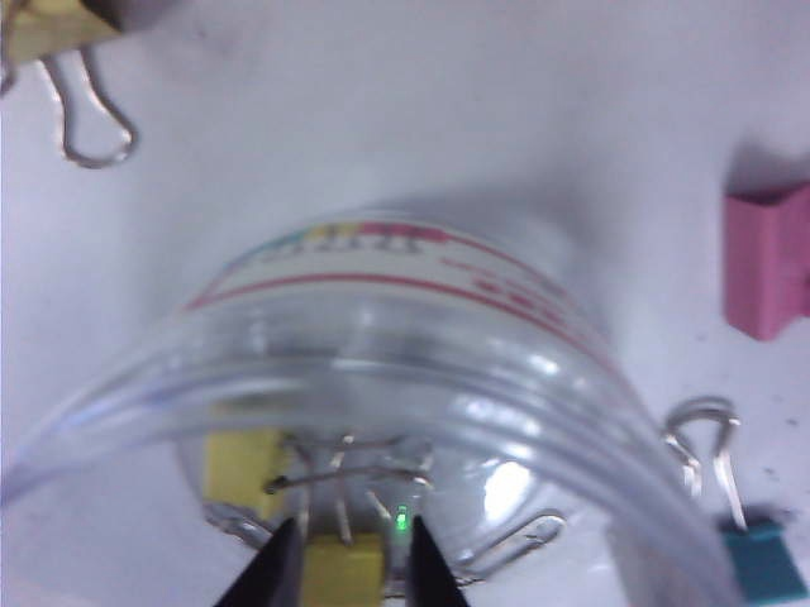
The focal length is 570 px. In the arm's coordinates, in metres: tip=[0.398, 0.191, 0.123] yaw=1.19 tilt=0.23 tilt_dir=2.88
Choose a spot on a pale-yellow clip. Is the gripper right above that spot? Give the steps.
Pale-yellow clip: pixel (344, 564)
Going straight down, the gripper lands at: (377, 428)
Gap right in the picture ≈ -0.007 m
Gap up in the picture ≈ -0.034 m
Picture right, in the arm's axes = (cos(yaw), sin(yaw)) = (cos(1.19), sin(1.19)) = (0.372, 0.928)
Picture up, in the arm's axes = (-sin(yaw), cos(yaw)) = (-0.928, 0.372)
Move = gap right × picture right + gap up × picture up = -0.007 × (0.372, 0.928) + (-0.034) × (-0.928, 0.372) = (0.029, -0.019) m
Target = tip + move = (0.398, 0.191) + (0.029, -0.019) = (0.427, 0.172) m
Distance to move = √(0.029² + (-0.019)²) = 0.035 m
Lined up (within 0.02 m)? 0.035 ≥ 0.02, so no
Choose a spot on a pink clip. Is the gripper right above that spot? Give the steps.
Pink clip: pixel (772, 258)
Going straight down, the gripper lands at: (377, 428)
Gap right in the picture ≈ 0.069 m
Gap up in the picture ≈ 0.042 m
Picture right, in the arm's axes = (cos(yaw), sin(yaw)) = (cos(1.19), sin(1.19)) = (0.372, 0.928)
Picture up, in the arm's axes = (-sin(yaw), cos(yaw)) = (-0.928, 0.372)
Move = gap right × picture right + gap up × picture up = 0.069 × (0.372, 0.928) + 0.042 × (-0.928, 0.372) = (-0.013, 0.080) m
Target = tip + move = (0.398, 0.191) + (-0.013, 0.080) = (0.385, 0.271) m
Distance to move = √((-0.013)² + 0.080²) = 0.081 m
Lined up (within 0.02 m)? 0.081 ≥ 0.02, so no
